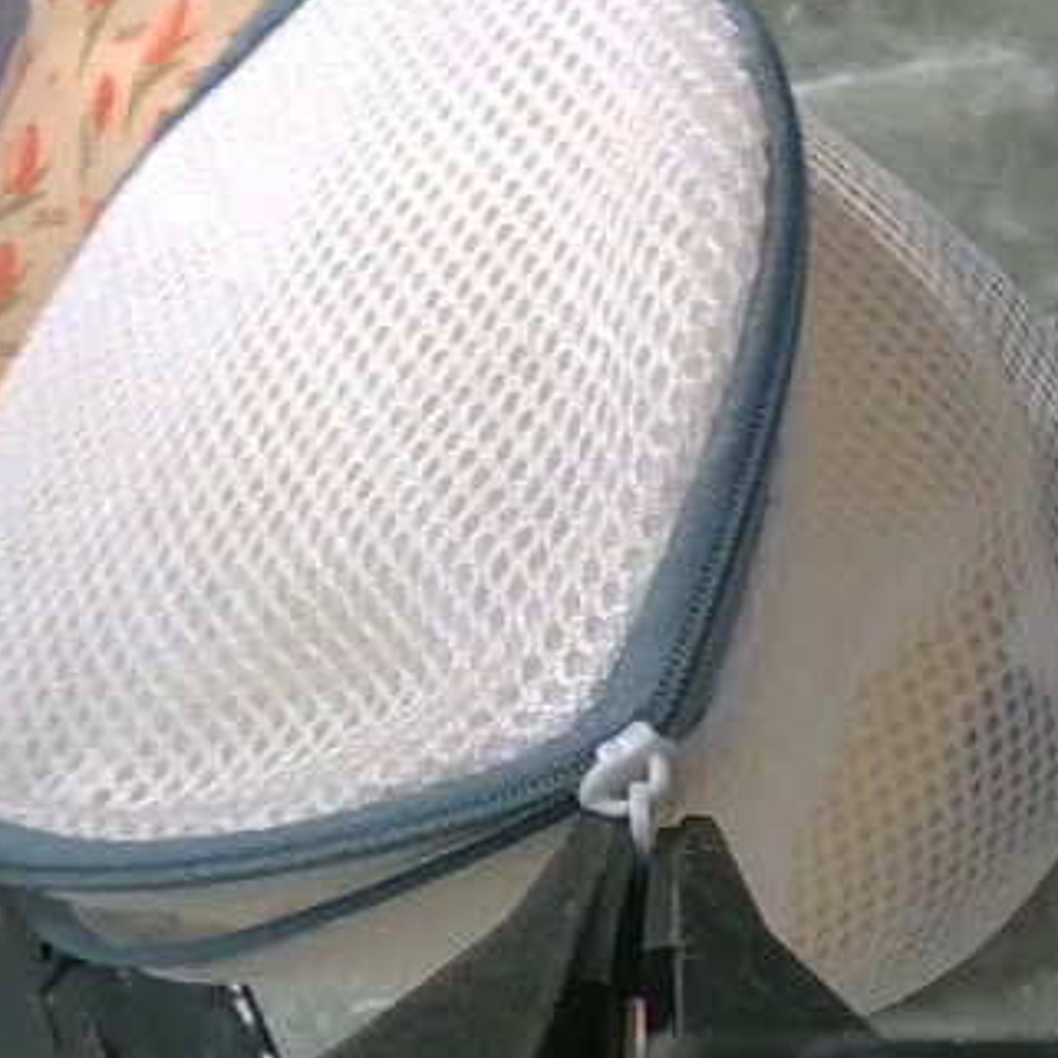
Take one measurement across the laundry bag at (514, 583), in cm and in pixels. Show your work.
Real size: about 13.8 cm
Opposite edges: (133, 965), (907, 191)
Apparent size = sqrt((907 - 133)^2 + (965 - 191)^2) = 1095 px
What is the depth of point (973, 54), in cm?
29.6
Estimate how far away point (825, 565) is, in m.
0.166
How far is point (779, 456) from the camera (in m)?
0.161
